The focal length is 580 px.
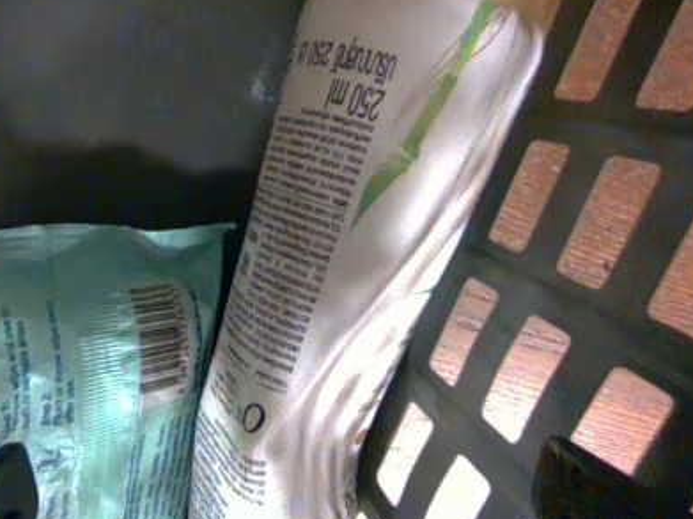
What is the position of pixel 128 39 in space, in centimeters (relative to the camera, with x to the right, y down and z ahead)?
(-4.9, -5.0, 12.6)

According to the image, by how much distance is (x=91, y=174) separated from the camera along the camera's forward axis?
5.20 inches

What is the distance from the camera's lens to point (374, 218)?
11.1 cm

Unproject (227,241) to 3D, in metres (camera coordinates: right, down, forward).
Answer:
(-0.031, -0.005, 0.145)

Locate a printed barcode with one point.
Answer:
(162, 339)

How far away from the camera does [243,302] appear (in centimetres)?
12.2

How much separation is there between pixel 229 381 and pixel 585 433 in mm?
71

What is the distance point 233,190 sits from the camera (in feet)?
0.469

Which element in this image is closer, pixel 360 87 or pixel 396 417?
pixel 360 87

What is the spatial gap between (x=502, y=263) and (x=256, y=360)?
58 millimetres

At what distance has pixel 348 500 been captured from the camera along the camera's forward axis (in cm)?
14.4

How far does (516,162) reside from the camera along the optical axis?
5.29 inches

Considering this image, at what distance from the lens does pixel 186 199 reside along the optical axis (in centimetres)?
14.0

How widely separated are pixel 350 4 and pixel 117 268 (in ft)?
0.243

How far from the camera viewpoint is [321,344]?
11.7cm

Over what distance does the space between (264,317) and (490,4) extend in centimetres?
7.2

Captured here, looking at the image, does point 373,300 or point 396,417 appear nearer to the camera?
point 373,300

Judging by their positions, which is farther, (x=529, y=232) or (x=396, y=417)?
(x=396, y=417)
